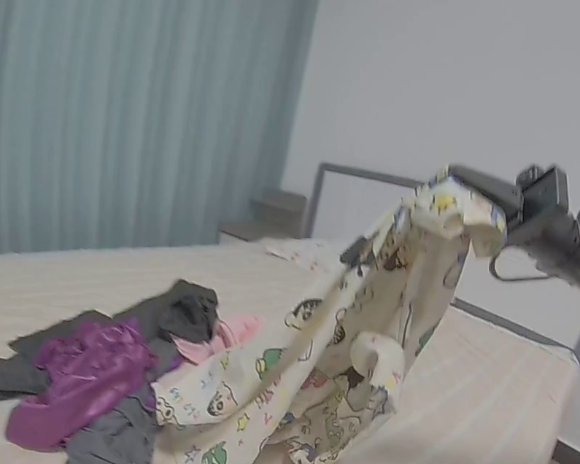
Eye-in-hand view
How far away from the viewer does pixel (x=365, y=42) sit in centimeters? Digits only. 190
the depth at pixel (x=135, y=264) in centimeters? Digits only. 123
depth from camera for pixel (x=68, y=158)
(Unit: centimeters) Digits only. 144
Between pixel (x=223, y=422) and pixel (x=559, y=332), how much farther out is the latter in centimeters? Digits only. 79
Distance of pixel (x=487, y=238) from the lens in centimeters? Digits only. 29
